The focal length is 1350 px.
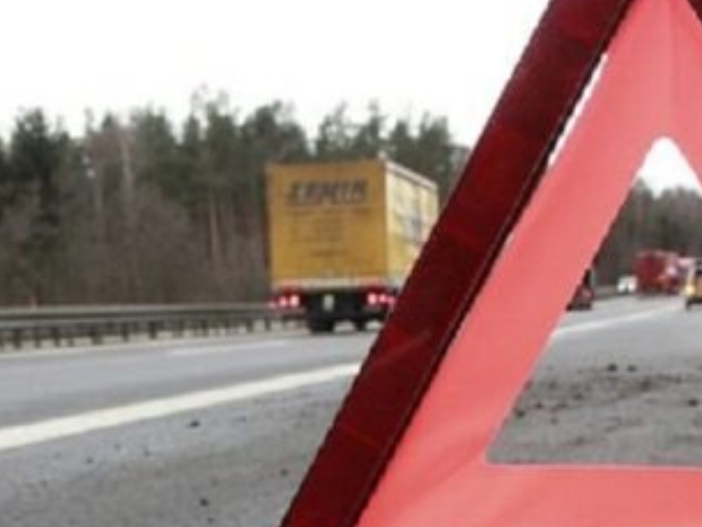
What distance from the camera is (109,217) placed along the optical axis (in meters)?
78.7

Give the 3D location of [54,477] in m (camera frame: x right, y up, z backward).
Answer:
(-1.32, -0.95, -5.91)

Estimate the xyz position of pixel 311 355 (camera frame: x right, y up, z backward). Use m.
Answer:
(-0.52, -1.21, -17.65)

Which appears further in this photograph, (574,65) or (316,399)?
(316,399)

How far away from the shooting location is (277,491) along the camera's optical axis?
5.39 m

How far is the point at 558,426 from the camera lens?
717 centimetres

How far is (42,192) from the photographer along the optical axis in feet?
236

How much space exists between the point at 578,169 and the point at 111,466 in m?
4.66

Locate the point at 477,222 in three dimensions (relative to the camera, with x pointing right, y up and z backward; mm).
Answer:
(181, 59, -1958)

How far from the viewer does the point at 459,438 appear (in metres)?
2.05

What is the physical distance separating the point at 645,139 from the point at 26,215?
67.1 meters

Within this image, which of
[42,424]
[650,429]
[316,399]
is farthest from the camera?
[316,399]

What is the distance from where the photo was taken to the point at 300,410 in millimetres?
9041

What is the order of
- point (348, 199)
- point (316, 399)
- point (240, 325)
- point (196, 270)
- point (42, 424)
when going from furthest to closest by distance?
point (196, 270) → point (240, 325) → point (348, 199) → point (316, 399) → point (42, 424)

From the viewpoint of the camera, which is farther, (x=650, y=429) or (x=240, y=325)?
(x=240, y=325)

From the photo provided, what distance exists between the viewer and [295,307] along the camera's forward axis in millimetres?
32676

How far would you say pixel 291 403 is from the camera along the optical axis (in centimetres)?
964

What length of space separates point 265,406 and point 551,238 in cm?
759

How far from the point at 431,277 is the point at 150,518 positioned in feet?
10.2

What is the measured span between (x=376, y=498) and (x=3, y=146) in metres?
72.7

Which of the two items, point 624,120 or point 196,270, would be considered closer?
point 624,120

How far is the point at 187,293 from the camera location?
72.3m

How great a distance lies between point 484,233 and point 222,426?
6312 millimetres
